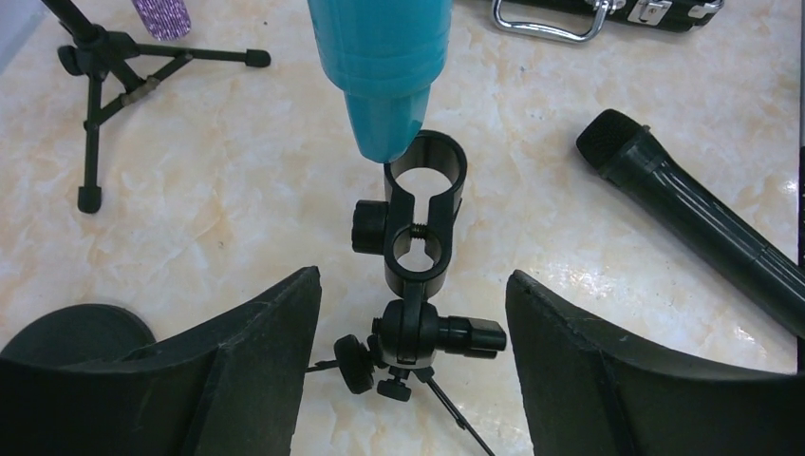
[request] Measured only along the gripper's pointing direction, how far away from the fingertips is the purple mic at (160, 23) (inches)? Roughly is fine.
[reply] 10
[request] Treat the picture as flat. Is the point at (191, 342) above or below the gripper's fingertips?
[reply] below
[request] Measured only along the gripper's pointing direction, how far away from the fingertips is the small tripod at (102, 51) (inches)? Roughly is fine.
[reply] 8
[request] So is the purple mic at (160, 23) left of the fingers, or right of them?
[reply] left
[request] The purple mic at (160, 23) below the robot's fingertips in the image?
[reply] no
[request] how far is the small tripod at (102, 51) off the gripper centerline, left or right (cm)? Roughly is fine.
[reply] 23 to the left
